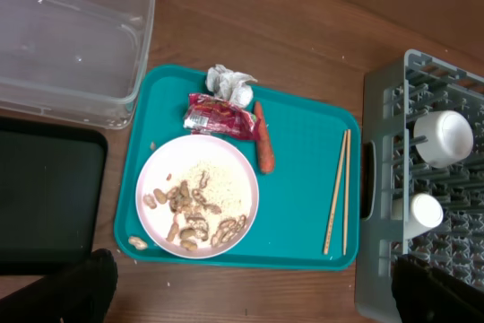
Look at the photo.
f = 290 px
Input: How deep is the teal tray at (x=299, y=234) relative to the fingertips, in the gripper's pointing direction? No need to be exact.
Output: Ignoring sideways offset, the teal tray at (x=299, y=234) is ahead of the fingertips along the gripper's pointing direction by 0.33 metres.
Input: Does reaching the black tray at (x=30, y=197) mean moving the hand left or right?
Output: To grasp the black tray at (x=30, y=197), the jaws have to slide left.
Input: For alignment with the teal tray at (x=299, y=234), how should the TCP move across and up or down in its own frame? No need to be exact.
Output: The sideways and vertical offset from the gripper's axis to the teal tray at (x=299, y=234) is 0.08 metres right and 0.27 metres down.
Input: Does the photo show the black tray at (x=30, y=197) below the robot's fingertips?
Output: No.
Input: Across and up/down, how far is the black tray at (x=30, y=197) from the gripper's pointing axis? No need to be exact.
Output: To center the black tray at (x=30, y=197) on the tool axis, the gripper moves 0.30 metres left and 0.14 metres down.
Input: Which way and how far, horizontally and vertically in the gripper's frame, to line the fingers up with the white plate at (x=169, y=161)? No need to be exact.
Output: To center the white plate at (x=169, y=161) on the tool axis, the gripper moves 0.13 metres left and 0.12 metres down.
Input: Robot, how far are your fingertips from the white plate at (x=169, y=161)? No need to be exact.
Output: The white plate at (x=169, y=161) lies roughly 0.37 metres from the fingertips.
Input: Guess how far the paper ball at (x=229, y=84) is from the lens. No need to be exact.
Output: As far as I can tell, the paper ball at (x=229, y=84) is 0.45 metres from the camera.
